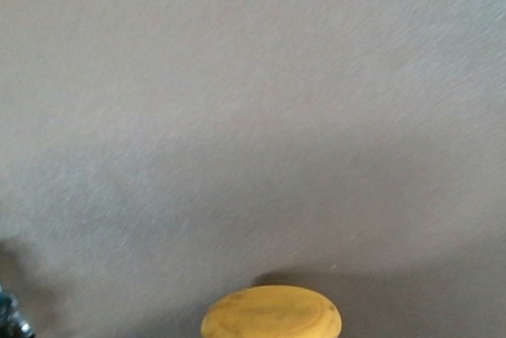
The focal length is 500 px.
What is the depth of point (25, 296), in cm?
17.0
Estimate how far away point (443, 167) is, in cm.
14.9
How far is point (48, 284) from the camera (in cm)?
16.8
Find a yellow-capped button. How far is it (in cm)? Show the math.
Pixel: (271, 330)
Opposite edges: (201, 328), (341, 328)
Size in pixels = 341 - 201 = 140 px
True size ≈ 4.0 cm
Distance = focal length * true size / size in pixels = 500 * 4.0 / 140 = 14.3 cm
